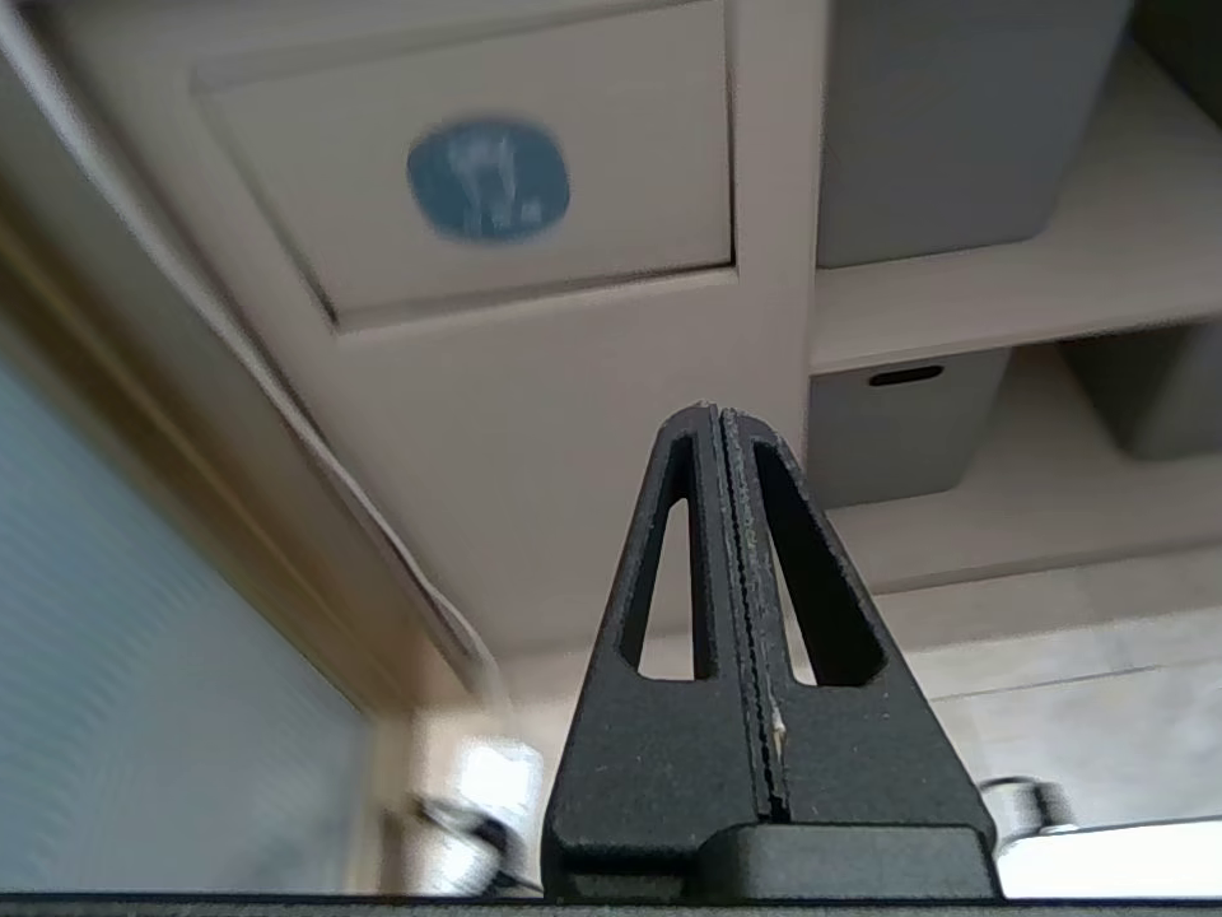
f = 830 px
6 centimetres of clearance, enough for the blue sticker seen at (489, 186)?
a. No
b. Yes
a
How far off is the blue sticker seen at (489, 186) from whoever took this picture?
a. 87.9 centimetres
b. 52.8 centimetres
b
